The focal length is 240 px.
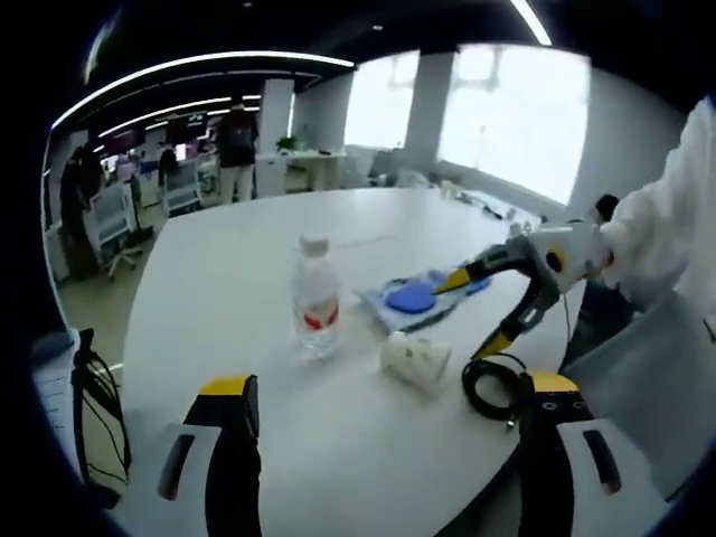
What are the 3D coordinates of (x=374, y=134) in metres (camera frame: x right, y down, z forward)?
(-0.114, -2.417, 3.542)

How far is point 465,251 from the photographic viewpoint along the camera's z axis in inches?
28.46

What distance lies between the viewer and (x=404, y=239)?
0.722m

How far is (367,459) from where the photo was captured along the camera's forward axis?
8.17 inches

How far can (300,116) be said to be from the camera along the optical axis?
4.916 metres

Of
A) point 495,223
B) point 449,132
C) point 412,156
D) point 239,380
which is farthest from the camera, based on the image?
point 412,156

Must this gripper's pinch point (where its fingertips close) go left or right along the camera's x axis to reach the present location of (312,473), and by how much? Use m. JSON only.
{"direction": "left", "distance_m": 0.070}

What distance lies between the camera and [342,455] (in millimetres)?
207

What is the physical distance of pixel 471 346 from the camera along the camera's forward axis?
1.244 ft

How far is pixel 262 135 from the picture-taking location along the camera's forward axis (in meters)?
4.215

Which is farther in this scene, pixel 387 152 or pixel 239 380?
pixel 387 152

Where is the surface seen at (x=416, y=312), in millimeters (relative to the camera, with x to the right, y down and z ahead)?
(65, 66, 427)

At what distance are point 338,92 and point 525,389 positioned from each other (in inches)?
215.68

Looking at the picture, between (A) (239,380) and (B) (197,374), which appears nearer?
(A) (239,380)

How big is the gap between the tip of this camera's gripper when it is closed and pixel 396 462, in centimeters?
17.9

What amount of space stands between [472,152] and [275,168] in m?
2.531

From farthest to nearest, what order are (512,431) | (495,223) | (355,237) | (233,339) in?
(495,223), (355,237), (233,339), (512,431)

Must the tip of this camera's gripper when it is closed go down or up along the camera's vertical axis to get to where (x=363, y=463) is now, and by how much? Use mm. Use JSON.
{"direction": "down", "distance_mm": 156}

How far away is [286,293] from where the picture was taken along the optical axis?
434 millimetres

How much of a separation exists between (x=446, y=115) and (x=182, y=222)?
303.4 centimetres

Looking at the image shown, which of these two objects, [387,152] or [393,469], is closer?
[393,469]

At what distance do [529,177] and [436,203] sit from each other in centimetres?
163.8

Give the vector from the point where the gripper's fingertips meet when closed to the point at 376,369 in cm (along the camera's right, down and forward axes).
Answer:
(-0.4, 8.2, 19.7)

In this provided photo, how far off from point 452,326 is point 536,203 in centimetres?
234.3

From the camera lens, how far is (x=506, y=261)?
0.249 m

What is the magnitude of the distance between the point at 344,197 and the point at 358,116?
3.673m

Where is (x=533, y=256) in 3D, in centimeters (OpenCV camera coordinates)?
(17.8, -2.3, 23.6)
